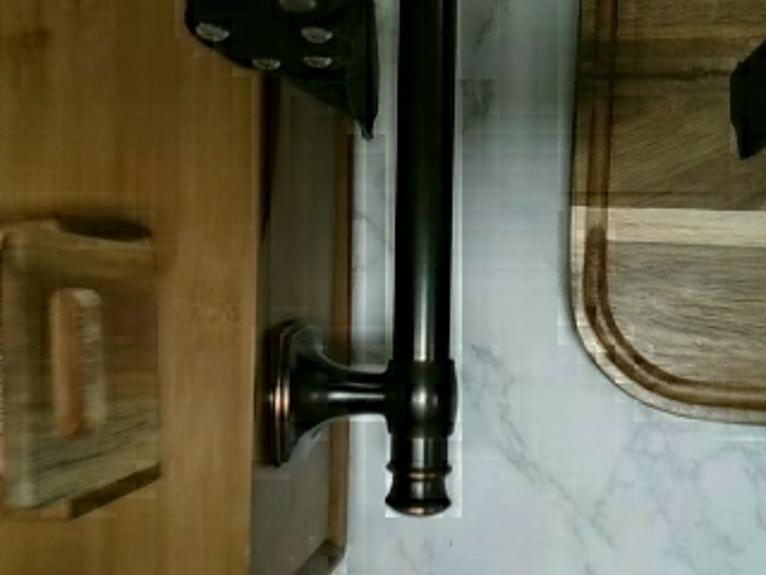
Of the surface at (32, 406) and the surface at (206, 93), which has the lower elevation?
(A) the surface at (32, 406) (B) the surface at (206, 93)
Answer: B
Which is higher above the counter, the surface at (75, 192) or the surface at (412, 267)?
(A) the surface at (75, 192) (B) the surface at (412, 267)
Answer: A
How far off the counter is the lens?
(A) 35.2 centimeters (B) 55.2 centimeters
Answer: A
